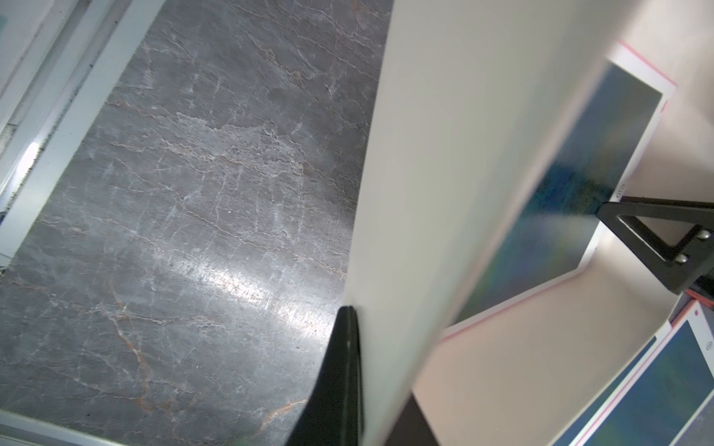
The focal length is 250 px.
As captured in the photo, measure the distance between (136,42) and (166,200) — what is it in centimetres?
11.3

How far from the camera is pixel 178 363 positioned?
20.7cm

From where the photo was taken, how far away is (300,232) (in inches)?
8.88

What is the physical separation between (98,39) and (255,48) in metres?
0.109

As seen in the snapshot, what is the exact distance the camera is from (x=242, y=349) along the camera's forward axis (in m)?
0.218

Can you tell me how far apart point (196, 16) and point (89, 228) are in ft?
0.571

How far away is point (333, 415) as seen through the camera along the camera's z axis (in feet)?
0.176

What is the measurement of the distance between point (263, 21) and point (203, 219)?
0.163 meters

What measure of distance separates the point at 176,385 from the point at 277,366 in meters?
0.081

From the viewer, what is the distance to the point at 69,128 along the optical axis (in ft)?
0.595

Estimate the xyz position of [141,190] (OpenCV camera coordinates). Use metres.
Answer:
(-0.170, -0.020, 0.194)

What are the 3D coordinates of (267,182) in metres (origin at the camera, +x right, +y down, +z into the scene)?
(-0.078, -0.029, 0.217)

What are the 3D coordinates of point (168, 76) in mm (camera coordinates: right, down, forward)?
(-149, -104, 195)

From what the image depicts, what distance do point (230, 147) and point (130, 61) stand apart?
8.9cm

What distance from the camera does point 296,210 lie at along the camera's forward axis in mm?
223

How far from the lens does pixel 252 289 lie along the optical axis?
218mm

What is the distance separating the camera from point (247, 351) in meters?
0.219

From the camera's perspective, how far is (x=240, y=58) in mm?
207
